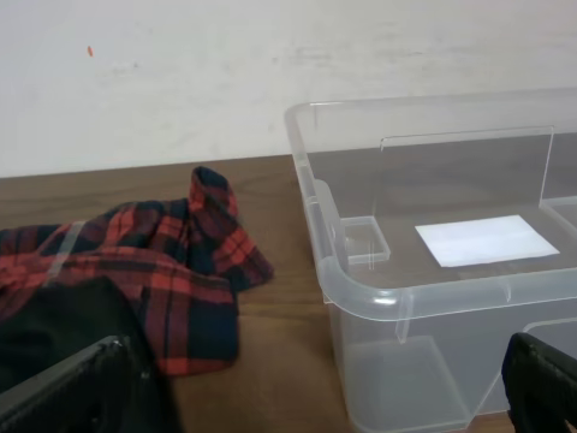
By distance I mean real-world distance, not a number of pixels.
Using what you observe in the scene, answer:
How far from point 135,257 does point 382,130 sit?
10.17 inches

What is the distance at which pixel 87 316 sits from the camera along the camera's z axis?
10.19 inches

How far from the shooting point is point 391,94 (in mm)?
594

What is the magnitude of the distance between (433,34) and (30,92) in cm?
57.7

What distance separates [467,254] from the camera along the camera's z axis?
0.37 m

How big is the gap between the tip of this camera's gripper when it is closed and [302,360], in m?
0.21

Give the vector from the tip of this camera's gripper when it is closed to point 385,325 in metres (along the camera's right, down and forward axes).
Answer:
(0.042, 0.018, 0.089)

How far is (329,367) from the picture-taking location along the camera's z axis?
0.29 metres

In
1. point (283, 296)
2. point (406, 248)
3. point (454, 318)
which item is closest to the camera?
point (454, 318)

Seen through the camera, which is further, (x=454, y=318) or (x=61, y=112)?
(x=61, y=112)

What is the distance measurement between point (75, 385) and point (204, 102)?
54.8 centimetres

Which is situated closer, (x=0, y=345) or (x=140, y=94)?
(x=0, y=345)

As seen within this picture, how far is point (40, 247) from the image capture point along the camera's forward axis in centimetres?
37.0

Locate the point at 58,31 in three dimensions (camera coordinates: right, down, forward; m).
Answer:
(-0.303, -0.243, 0.528)

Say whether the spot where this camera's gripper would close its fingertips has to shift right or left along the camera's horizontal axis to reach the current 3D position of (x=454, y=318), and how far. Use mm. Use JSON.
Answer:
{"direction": "right", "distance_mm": 76}

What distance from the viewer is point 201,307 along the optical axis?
0.30 metres

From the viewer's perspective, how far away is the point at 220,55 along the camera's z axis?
21.78 inches

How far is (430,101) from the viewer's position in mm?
383

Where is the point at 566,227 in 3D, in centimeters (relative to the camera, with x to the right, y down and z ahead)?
(29.7, 1.2, 39.7)

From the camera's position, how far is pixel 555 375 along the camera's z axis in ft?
0.23

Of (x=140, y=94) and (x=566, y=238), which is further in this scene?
(x=140, y=94)

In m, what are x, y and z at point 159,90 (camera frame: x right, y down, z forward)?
(-0.185, -0.181, 0.571)

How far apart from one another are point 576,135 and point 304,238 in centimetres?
31.8

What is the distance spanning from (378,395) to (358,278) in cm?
14.4

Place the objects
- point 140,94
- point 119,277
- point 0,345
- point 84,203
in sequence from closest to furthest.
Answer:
point 0,345, point 119,277, point 84,203, point 140,94

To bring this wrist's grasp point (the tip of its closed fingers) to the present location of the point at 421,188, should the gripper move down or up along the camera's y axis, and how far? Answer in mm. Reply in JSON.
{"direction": "up", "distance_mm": 65}

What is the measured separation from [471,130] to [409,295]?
29.9cm
